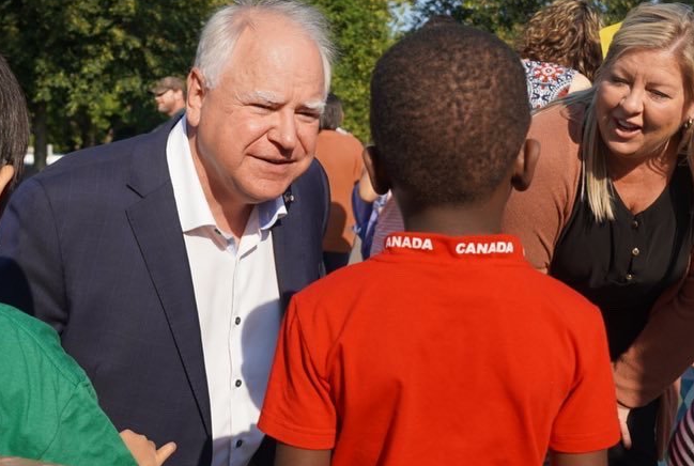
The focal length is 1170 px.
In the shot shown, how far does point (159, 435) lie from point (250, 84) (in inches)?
31.5

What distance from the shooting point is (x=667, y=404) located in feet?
11.7

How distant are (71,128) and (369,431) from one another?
984 inches

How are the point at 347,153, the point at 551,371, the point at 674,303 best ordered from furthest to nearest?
1. the point at 347,153
2. the point at 674,303
3. the point at 551,371

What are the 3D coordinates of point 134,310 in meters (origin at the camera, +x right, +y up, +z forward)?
(-0.46, -0.17, 2.55)

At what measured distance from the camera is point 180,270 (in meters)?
2.59

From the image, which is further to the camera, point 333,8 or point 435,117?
point 333,8

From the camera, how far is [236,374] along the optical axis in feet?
8.87

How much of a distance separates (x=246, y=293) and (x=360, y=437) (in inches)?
38.8

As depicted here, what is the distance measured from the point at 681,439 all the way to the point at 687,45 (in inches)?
62.0

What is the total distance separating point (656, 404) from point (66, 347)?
1.75 metres

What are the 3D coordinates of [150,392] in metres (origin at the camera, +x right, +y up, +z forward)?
(-0.43, -0.35, 2.56)

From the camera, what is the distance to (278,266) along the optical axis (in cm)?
281

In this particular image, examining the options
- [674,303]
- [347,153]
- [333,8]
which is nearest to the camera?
[674,303]

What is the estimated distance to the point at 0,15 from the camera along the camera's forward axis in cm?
2089

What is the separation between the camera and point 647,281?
3066 millimetres

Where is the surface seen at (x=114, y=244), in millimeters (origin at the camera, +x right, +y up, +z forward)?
(-501, -24, 2548)

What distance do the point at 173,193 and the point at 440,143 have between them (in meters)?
0.97

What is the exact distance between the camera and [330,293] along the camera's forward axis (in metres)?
1.83

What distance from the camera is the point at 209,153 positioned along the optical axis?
8.70ft

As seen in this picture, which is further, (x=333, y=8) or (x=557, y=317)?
(x=333, y=8)

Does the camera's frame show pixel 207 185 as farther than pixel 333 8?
No

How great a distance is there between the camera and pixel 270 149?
260 cm
